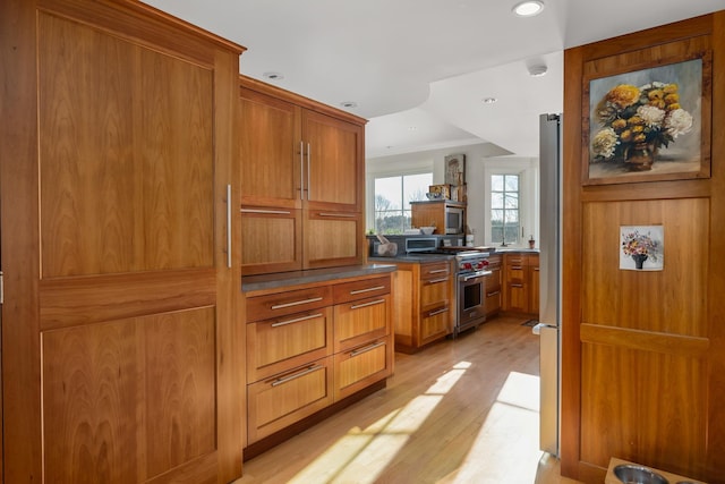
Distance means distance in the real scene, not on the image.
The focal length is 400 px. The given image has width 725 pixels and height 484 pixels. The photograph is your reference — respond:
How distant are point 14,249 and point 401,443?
2.06m

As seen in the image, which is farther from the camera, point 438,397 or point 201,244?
point 438,397

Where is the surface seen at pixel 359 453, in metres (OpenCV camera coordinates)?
(-0.02, 1.18, 2.22)

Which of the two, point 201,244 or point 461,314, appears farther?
point 461,314

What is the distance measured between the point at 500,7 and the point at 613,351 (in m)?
1.67

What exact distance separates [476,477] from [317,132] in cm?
244

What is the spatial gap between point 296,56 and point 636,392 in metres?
2.41

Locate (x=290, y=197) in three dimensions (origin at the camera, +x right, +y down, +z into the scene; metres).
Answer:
(-0.51, -0.31, 2.83)

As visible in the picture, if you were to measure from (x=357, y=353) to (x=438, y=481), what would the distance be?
41.2 inches

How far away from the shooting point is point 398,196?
7535 mm

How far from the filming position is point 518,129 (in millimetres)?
4750

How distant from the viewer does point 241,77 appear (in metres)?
2.46

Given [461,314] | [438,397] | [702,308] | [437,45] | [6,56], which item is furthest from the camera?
[461,314]

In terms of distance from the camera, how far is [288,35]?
1952mm

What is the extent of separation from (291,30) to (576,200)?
1622mm

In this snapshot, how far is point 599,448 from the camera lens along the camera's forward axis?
6.45 ft

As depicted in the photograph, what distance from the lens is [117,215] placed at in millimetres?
1592

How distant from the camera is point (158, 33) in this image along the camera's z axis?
1.69 meters

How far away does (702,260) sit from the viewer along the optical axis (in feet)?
5.67

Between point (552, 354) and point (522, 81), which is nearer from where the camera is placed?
point (552, 354)

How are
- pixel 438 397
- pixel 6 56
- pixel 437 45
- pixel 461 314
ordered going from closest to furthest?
pixel 6 56 → pixel 437 45 → pixel 438 397 → pixel 461 314

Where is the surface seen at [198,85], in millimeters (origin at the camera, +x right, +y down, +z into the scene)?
(-757, -723, 1847)

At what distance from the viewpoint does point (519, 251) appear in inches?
225
